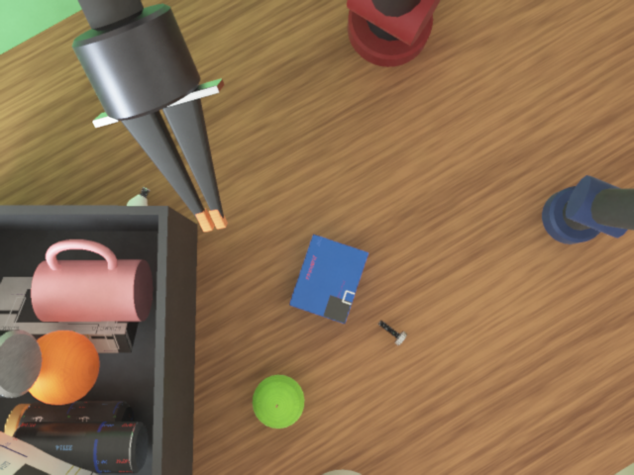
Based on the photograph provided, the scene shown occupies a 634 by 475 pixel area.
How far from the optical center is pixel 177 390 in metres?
0.712

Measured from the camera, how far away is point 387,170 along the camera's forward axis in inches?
32.98

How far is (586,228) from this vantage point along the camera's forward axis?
2.535 feet

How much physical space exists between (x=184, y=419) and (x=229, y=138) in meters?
0.355

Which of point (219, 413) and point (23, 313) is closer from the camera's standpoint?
point (23, 313)

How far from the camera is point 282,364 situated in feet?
2.672

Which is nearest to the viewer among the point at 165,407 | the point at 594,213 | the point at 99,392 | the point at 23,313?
the point at 165,407

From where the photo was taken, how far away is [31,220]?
0.712 m

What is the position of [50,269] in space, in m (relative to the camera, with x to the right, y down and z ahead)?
(-0.292, 0.035, 0.708)

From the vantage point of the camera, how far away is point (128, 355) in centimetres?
81.2

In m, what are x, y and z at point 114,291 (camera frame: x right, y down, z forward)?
(-0.217, 0.058, 0.693)

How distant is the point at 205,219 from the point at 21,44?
1.567 ft

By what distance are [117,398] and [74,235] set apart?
0.214 m

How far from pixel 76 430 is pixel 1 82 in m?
0.468

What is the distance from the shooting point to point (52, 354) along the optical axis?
67.4 cm

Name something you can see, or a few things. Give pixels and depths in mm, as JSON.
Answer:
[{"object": "box", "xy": [329, 278], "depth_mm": 796}]

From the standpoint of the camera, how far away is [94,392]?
0.807 meters

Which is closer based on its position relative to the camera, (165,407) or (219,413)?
(165,407)
